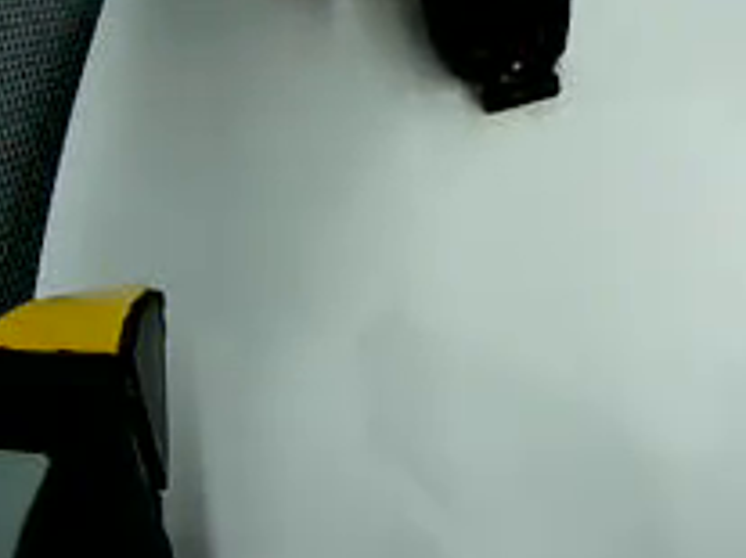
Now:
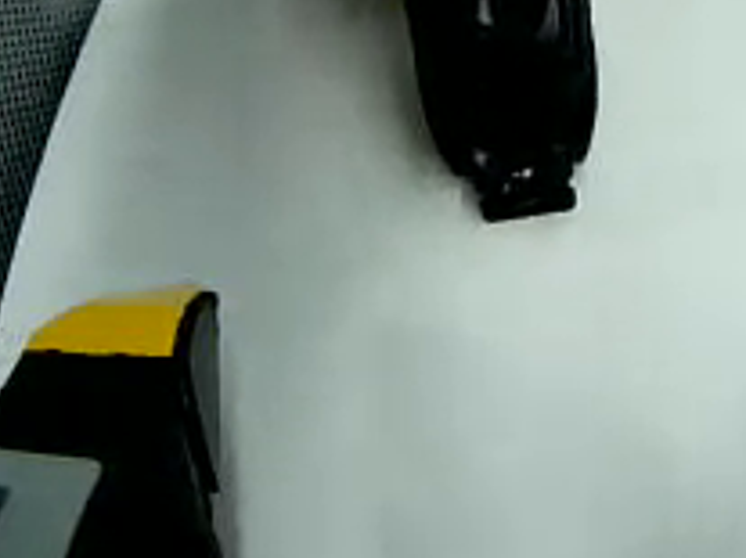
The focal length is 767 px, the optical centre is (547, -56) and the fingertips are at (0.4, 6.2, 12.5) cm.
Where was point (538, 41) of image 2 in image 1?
out of view
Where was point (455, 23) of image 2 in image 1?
out of view
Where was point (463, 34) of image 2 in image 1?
out of view
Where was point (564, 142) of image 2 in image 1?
[547, 32]
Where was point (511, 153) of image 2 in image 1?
[503, 47]
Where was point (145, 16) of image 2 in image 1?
out of view
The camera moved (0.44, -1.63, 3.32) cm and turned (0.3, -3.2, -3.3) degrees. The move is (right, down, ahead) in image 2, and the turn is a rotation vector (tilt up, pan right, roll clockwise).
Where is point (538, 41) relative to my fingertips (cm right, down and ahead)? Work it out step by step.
In image 1: out of view, so can't triangulate
Depth ≈ 16.5 cm
Right of the camera = (x - centre x) · depth / focal length = (538 - 547) · 16.5 / 767 = -0.2 cm
Down from the camera = (y - centre y) · depth / focal length = (41 - (-56)) · 16.5 / 767 = 2.1 cm
Offset = (right, down, depth) - fingertips = (-0.2, 2.1, 16.5) - (0.4, 6.2, 12.5) = (-0.6, -4.1, 4.0) cm
If I closed now, would that point be between the fingertips? no
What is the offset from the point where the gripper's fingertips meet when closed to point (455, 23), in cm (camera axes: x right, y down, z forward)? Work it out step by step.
In image 1: out of view, so can't triangulate
Depth ≈ 16.5 cm
Right of the camera = (x - centre x) · depth / focal length = (455 - 547) · 16.5 / 767 = -2.0 cm
Down from the camera = (y - centre y) · depth / focal length = (23 - (-56)) · 16.5 / 767 = 1.7 cm
Offset = (right, down, depth) - fingertips = (-2.0, 1.7, 16.5) - (0.4, 6.2, 12.5) = (-2.4, -4.5, 4.0) cm
If I closed now, would that point be between the fingertips? no
